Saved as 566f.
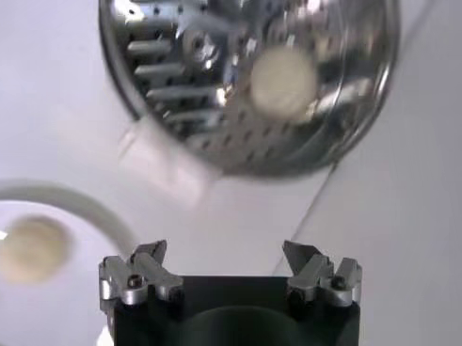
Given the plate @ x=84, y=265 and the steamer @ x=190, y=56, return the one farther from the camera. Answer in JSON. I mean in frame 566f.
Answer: {"answer": "plate"}
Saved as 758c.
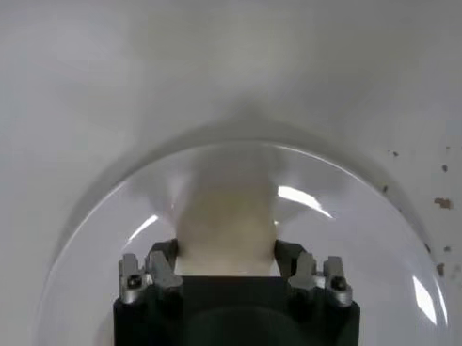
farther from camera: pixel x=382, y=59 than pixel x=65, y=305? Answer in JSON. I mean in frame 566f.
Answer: {"answer": false}
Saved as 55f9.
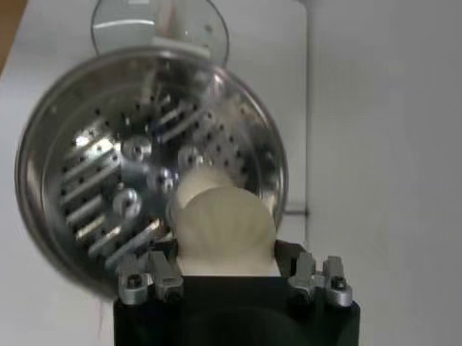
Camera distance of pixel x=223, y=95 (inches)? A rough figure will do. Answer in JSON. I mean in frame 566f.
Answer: {"answer_in": 13}
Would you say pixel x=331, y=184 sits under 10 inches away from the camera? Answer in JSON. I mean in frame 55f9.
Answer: {"answer": false}
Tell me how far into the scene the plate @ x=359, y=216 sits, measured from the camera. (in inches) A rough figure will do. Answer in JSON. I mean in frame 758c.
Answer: {"answer_in": 10}
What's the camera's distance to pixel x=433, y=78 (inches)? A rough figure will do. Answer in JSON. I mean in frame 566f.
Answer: {"answer_in": 24}
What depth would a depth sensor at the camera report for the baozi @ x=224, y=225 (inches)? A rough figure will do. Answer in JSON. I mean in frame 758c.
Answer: {"answer_in": 10}
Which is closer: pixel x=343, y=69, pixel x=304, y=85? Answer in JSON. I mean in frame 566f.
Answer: {"answer": "pixel x=304, y=85"}
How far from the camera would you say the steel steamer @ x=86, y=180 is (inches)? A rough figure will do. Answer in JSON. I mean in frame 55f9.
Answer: {"answer_in": 15}
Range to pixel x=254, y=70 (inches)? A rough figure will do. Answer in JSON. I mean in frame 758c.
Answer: {"answer_in": 10}
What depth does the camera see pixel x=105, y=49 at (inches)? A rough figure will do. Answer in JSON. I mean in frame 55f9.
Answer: {"answer_in": 23}
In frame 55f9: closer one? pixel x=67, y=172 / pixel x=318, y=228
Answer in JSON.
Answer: {"answer": "pixel x=67, y=172"}
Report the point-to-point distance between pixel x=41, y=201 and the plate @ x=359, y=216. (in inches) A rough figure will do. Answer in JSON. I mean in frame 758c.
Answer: {"answer_in": 10}
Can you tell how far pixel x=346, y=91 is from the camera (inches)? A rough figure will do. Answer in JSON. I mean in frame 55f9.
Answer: {"answer_in": 22}
